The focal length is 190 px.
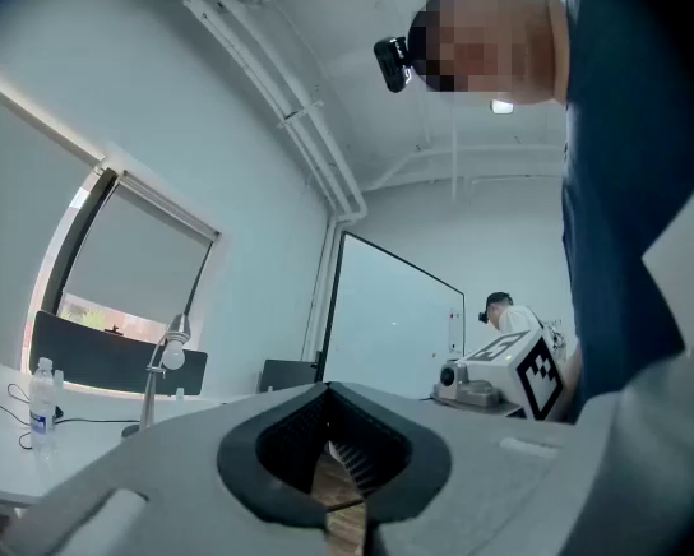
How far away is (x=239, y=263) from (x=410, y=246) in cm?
181.5

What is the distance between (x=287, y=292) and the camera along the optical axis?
1.62 meters

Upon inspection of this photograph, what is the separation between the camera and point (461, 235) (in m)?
2.07

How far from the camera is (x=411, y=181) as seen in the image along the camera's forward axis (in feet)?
8.11

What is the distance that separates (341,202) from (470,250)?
5.109 feet

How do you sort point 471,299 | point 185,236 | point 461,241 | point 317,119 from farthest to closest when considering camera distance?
point 461,241
point 471,299
point 317,119
point 185,236

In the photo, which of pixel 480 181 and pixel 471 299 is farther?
pixel 480 181

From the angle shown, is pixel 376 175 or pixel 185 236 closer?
pixel 185 236

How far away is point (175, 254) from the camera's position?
0.92 metres

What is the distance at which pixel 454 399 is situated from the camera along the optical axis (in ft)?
0.43

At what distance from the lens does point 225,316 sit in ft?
3.40

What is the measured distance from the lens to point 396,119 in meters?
1.92

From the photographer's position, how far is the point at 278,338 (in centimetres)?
147.8

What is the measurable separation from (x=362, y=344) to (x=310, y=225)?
1.54m

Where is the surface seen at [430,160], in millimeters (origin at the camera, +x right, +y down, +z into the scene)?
(1118, -1569, 2274)

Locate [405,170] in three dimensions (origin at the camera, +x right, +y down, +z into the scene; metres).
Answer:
(0.802, -1.475, 2.433)

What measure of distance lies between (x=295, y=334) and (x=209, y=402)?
0.97 m
